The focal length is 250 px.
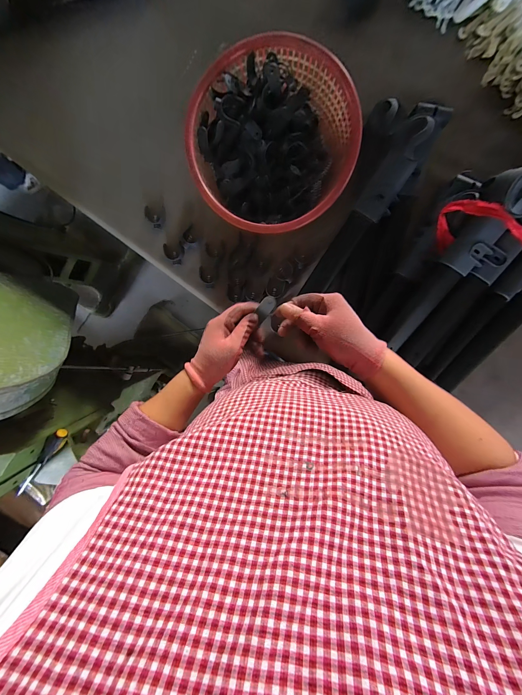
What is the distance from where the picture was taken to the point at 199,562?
0.15 meters

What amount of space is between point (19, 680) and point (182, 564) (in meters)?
0.08

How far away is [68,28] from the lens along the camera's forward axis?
521mm

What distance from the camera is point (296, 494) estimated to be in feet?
0.57

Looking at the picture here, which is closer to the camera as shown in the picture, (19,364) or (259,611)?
(259,611)

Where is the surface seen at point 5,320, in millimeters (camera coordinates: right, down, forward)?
(-522, -56, 515)

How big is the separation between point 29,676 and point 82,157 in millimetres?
791

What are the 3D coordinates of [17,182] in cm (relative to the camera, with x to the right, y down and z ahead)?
(-118.4, -80.3, 122.6)

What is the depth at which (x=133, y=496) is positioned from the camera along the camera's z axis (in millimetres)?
178

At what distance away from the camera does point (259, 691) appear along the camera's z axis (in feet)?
0.36

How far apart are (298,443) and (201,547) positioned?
0.306 ft

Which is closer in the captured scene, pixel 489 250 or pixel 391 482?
pixel 391 482

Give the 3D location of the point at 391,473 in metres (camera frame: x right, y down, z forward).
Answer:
(0.093, 0.090, 0.180)

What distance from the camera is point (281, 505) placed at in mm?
169

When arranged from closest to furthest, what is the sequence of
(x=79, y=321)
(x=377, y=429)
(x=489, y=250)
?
(x=377, y=429) → (x=489, y=250) → (x=79, y=321)

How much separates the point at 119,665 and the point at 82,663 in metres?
0.02

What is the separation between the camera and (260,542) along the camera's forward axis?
15.3 cm

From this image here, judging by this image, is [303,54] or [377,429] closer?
[377,429]

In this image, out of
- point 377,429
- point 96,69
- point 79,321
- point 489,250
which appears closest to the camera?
point 377,429

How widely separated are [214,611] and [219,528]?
3.7cm

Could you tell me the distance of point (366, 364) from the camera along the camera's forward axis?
29.8 centimetres

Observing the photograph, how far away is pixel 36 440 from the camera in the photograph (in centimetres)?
56.0

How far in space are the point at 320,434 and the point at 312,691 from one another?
12.7 centimetres
